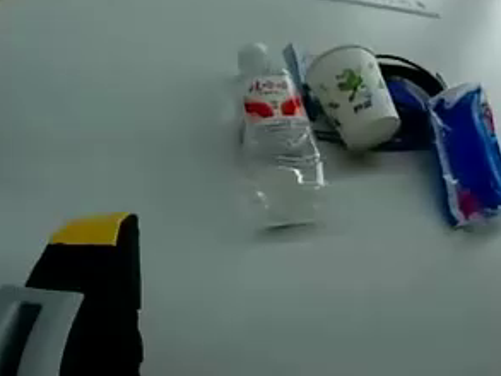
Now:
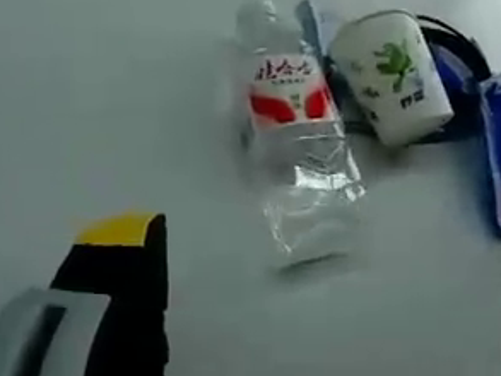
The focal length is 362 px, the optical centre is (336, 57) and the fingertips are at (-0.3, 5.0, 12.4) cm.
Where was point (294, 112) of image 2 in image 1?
[272, 111]
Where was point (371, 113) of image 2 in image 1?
[336, 121]
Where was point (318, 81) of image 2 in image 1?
[292, 94]
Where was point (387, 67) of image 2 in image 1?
[344, 85]
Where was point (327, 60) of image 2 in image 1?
[305, 87]
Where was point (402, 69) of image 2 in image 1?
[355, 86]
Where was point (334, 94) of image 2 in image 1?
[310, 112]
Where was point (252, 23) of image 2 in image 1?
[250, 61]
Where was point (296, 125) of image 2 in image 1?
[276, 122]
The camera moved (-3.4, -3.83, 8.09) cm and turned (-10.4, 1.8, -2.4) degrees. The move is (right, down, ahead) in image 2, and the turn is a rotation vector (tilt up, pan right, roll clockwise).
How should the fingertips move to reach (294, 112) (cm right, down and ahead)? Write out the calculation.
Match in image 1: (272, 111)
Lens distortion: small
Corrected for the turn = (272, 111) rotated by (10.4, -1.8, 2.4) degrees = (260, 42)
Shift in y = 42 - 112 = -70 px
Pixels from centre = 42 - 57 = -15 px
Depth = (focal length * move down - pixels from centre * move ahead) / shift = (362 * (-3.83) - (-15) * 8.09) / (-70) = (-1386.46 - (-121.35)) / (-70) = -1265.11 / (-70) = 18.1 cm
Right of the camera = (x - centre x) * depth / focal length = (294 - 336) * 18.1 / 362 = -2.1 cm
Down from the camera = (y - centre y) * depth / focal length = (112 - 57) * 18.1 / 362 = 2.8 cm
From the fingertips = (right, down, depth) - fingertips = (-2.1, 2.8, 18.1) - (-0.3, 5.0, 12.4) = (-1.8, -2.2, 5.7) cm
Between the fingers? no
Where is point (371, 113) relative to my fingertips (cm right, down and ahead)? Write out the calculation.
Match in image 1: (336, 121)
Lens distortion: small
Corrected for the turn = (336, 121) rotated by (10.4, -1.8, 2.4) degrees = (323, 54)
Shift in y = 54 - 113 = -59 px
Pixels from centre = 54 - 57 = -3 px
Depth = (focal length * move down - pixels from centre * move ahead) / shift = (362 * (-3.83) - (-3) * 8.09) / (-59) = (-1386.46 - (-24.27)) / (-59) = -1362.19 / (-59) = 23.1 cm
Right of the camera = (x - centre x) * depth / focal length = (371 - 336) * 23.1 / 362 = 2.2 cm
Down from the camera = (y - centre y) * depth / focal length = (113 - 57) * 23.1 / 362 = 3.6 cm
From the fingertips = (right, down, depth) - fingertips = (2.2, 3.6, 23.1) - (-0.3, 5.0, 12.4) = (2.5, -1.4, 10.7) cm
Between the fingers? no
